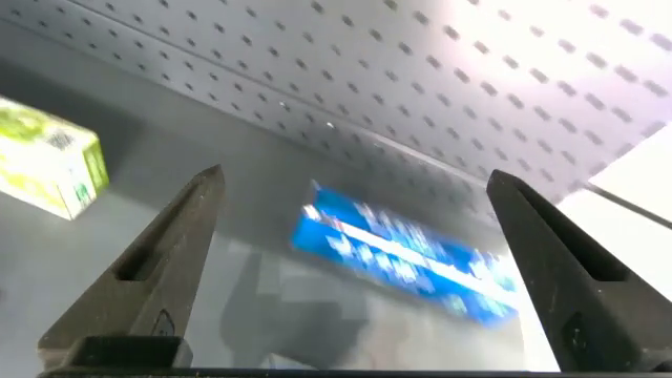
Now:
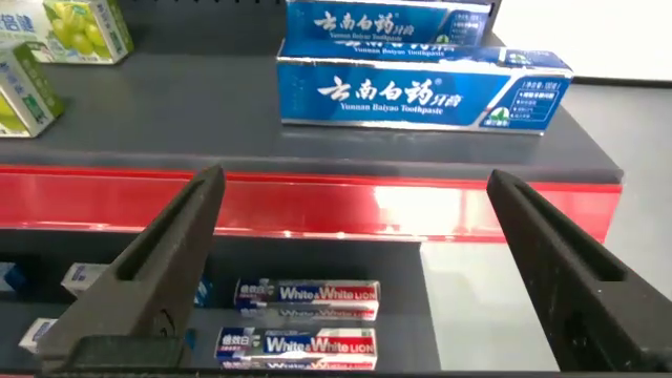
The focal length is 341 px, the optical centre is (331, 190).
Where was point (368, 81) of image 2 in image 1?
out of view
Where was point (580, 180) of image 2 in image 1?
out of view
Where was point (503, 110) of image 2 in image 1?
out of view
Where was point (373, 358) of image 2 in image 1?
out of view
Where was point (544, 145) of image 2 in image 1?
out of view
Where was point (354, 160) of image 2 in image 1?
out of view
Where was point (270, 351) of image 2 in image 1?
out of view
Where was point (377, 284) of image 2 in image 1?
out of view
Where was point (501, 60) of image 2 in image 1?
out of view
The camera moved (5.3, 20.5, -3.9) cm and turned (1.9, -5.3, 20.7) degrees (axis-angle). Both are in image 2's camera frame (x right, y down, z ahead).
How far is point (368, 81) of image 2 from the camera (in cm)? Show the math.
In image 1: out of view, so can't triangulate
Estimated depth ≈ 21.0 cm
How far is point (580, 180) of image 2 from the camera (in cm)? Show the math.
In image 1: out of view, so can't triangulate
Estimated depth ≈ 20.7 cm
